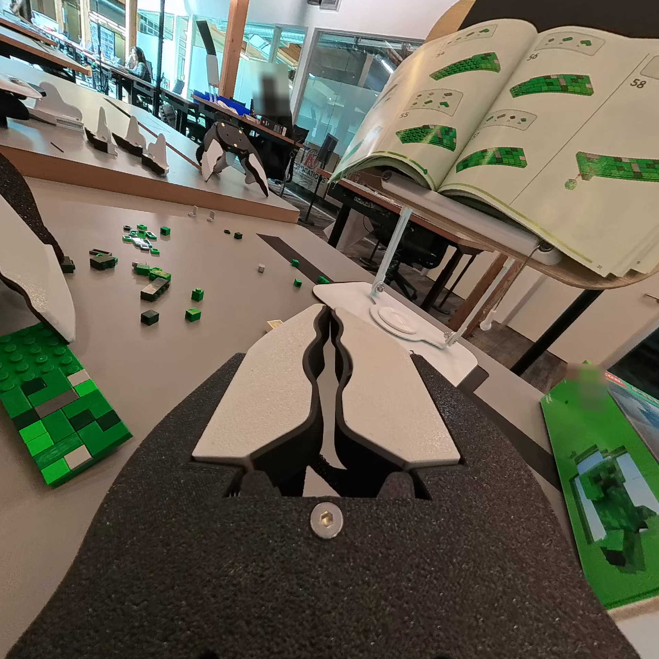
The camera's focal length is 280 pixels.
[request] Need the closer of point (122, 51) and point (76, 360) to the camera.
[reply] point (76, 360)
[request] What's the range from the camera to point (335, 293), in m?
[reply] 0.404
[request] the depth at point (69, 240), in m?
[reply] 0.274
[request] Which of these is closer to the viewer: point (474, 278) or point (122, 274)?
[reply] point (122, 274)
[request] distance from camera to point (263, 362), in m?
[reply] 0.091
